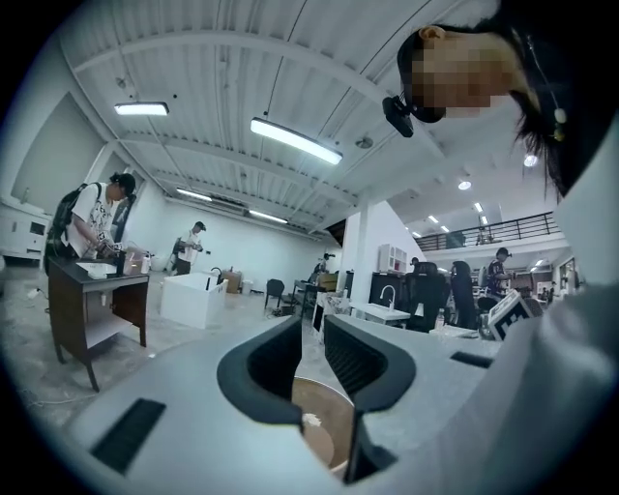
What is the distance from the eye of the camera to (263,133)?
1.397 metres

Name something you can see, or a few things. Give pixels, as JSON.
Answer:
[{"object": "desk", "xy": [97, 284]}]

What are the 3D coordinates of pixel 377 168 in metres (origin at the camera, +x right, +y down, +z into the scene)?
(1.048, -1.204, 2.034)

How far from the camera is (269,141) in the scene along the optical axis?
73.83 inches

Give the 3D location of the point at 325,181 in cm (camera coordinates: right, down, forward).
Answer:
(27.0, -122.5, 266.6)

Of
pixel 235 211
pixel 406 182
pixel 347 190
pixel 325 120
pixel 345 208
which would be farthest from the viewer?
pixel 235 211

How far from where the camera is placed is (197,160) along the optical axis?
2.373m

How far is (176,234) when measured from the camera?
3733 millimetres

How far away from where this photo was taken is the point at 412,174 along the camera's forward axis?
1.734 m

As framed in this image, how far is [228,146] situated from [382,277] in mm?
3368

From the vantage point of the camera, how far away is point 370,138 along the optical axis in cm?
122.8

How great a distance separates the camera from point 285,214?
410.6 cm

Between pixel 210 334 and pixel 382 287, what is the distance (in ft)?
8.325

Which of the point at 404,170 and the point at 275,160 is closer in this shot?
the point at 404,170

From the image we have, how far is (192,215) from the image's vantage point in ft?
13.186

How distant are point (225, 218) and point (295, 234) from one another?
8.052ft

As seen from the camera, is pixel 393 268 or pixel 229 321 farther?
pixel 393 268

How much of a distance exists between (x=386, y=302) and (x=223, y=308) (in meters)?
2.984
